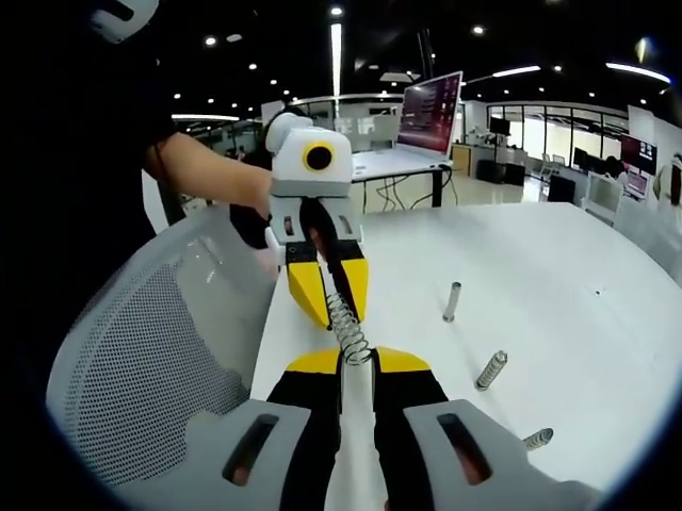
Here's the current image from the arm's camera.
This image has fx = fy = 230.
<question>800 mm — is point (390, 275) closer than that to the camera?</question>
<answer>Yes</answer>
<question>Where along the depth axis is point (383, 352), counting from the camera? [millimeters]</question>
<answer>100</answer>
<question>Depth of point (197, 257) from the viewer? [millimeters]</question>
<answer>248</answer>
